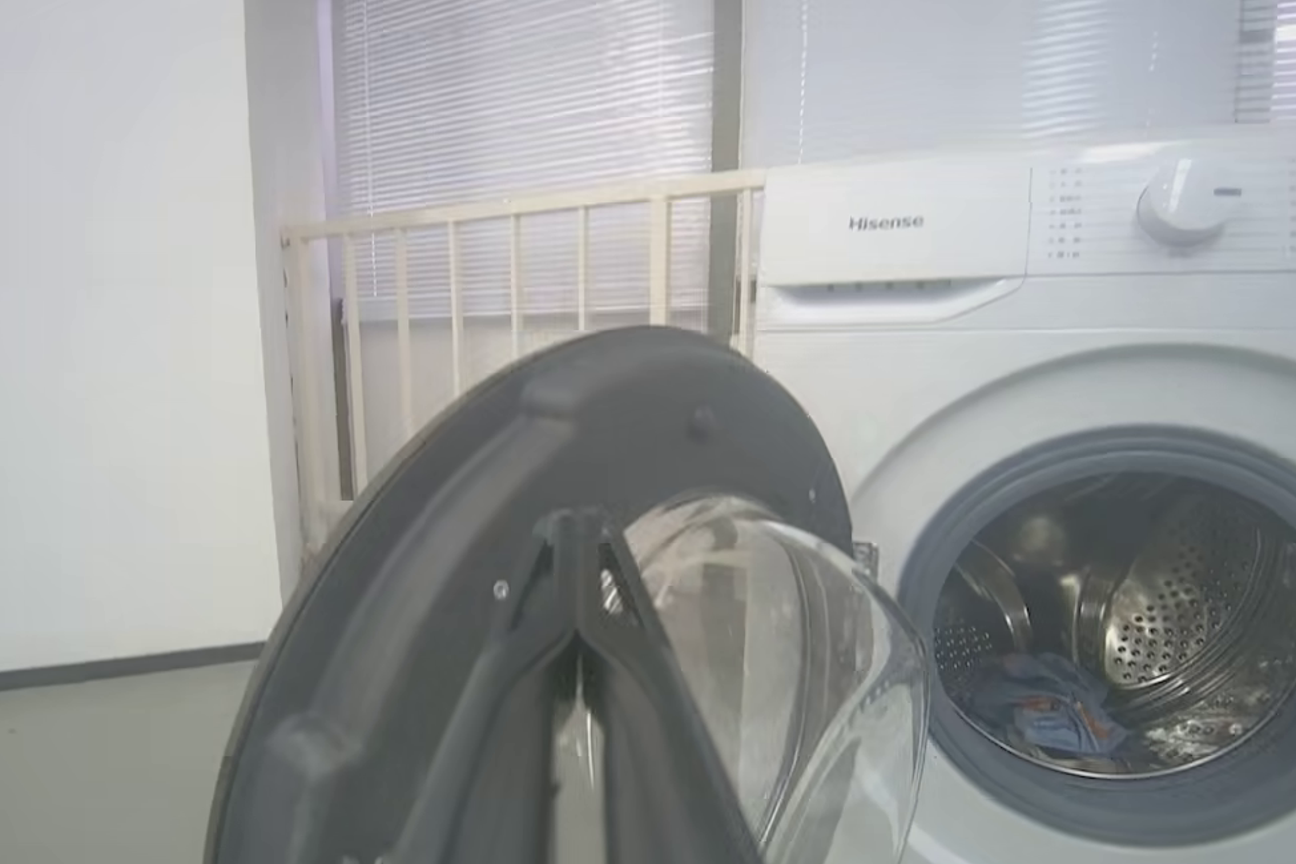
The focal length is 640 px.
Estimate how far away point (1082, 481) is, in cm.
46.4
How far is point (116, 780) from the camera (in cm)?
92.7
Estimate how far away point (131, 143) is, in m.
1.105
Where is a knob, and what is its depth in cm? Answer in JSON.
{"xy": [1190, 201], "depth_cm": 40.0}
